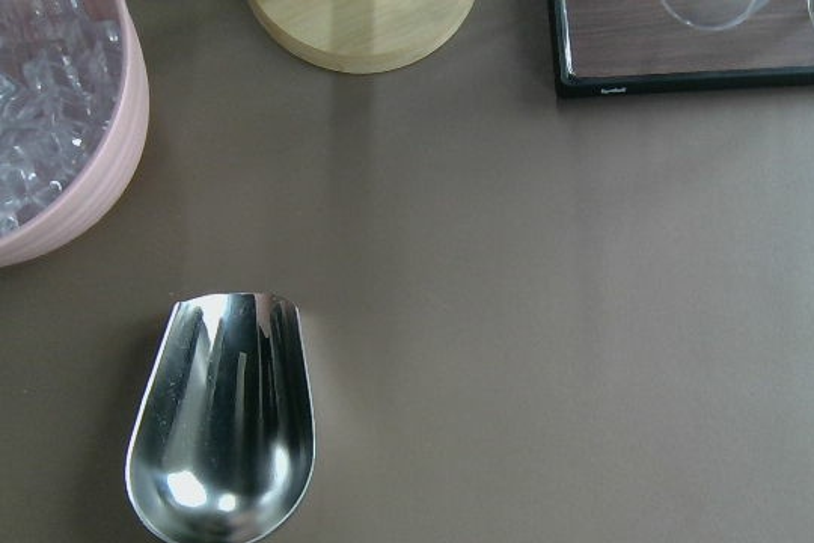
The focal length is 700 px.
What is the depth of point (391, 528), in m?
0.406
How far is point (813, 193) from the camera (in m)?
0.442
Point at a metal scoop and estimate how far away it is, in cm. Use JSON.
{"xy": [222, 441], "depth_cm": 38.7}
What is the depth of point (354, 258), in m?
0.423
